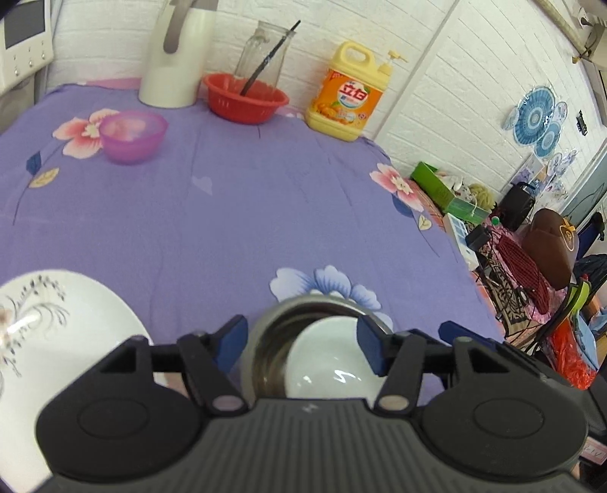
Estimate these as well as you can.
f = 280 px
Can you estimate how far the spot at pixel (510, 306) is from the spot at pixel (545, 156)? Answer in m.
1.006 meters
Could you tell me how far apart the spot at pixel (101, 236) and the spot at pixel (294, 41) really are? Answer in m.
0.593 meters
Need depth of the spot at pixel (545, 156) from the camera. Answer in m.
1.036 meters
In this picture, how far from the camera is the spot at pixel (294, 41)? Answer in m.
0.530 meters
From this vantage point, how far off is the spot at pixel (101, 236)? Answer in m.
0.222 meters
Distance between the spot at pixel (523, 427) and the spot at pixel (290, 67) please
Answer in m.
0.737 meters
So how far away from us is the spot at pixel (523, 427) in this picture? Answer in m.
0.041 meters
